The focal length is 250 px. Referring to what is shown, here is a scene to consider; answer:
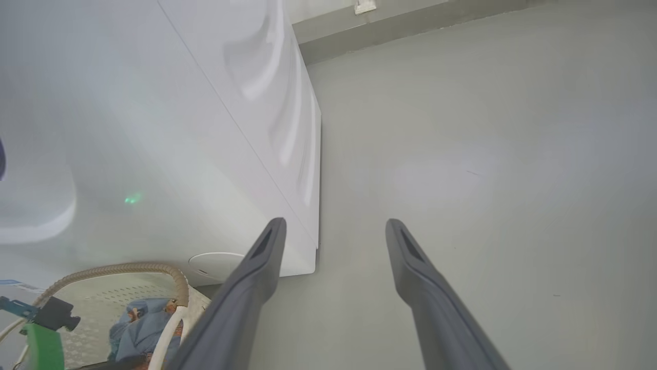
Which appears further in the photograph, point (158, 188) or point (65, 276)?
point (65, 276)

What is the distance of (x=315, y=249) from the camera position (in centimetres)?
40.6

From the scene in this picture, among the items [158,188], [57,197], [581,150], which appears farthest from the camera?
[581,150]

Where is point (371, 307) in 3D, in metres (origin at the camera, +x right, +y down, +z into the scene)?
(0.058, 0.163, 0.328)

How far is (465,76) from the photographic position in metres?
0.586

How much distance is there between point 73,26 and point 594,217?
0.537 metres

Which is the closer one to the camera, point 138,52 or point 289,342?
point 138,52

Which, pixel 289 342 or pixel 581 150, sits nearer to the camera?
pixel 289 342

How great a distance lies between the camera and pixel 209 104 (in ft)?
0.632

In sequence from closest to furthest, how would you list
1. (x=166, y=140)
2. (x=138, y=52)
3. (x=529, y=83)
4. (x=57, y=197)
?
1. (x=138, y=52)
2. (x=166, y=140)
3. (x=57, y=197)
4. (x=529, y=83)

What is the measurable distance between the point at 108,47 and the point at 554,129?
596 millimetres

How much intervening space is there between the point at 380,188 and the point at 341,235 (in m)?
0.113

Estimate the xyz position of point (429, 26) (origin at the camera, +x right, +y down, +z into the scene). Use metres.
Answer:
(0.305, -0.469, 0.729)

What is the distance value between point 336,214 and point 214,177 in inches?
10.68

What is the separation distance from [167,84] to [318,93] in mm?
582

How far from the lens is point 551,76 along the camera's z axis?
50.9 centimetres

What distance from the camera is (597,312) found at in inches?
10.00

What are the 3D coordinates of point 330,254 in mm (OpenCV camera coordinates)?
(5, 111, 396)

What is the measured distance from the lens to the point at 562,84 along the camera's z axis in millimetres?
487

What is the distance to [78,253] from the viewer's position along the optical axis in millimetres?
306

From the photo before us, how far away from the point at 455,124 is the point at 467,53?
0.272 metres

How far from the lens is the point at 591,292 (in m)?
0.267

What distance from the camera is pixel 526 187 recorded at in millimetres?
374
